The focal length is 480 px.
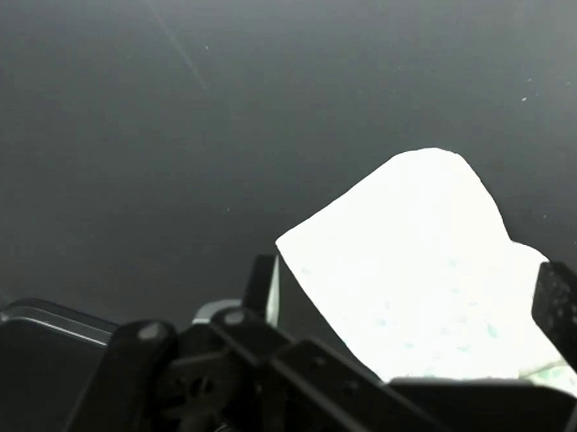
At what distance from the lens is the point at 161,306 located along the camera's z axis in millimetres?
458

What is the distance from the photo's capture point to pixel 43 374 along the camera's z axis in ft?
1.501

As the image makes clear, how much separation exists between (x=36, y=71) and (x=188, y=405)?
410 millimetres

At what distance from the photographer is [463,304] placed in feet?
1.191

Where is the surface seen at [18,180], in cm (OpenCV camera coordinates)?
(-25.5, -3.3, 47.0)

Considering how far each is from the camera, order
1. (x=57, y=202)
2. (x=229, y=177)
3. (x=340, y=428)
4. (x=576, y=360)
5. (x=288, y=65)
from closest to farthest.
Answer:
(x=340, y=428), (x=576, y=360), (x=288, y=65), (x=229, y=177), (x=57, y=202)

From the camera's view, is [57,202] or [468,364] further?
[57,202]

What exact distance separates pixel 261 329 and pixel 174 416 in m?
0.029

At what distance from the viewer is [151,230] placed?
0.440 m

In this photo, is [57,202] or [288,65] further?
[57,202]

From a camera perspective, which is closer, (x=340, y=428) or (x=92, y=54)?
(x=340, y=428)

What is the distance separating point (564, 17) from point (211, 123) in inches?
10.47

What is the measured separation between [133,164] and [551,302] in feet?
1.197

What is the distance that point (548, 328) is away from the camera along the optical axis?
14.5 centimetres

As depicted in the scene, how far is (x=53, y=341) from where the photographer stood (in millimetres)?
483

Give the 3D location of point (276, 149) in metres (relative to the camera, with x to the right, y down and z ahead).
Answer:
(-0.009, -0.053, 0.385)

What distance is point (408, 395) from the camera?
87 millimetres

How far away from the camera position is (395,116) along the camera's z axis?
13.79 inches

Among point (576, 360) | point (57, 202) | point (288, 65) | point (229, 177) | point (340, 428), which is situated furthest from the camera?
point (57, 202)

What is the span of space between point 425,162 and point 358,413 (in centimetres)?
29.6

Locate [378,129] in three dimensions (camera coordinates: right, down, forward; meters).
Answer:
(0.068, -0.065, 0.356)

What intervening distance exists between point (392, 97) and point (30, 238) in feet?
1.218

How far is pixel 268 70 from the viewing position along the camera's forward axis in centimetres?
37.1
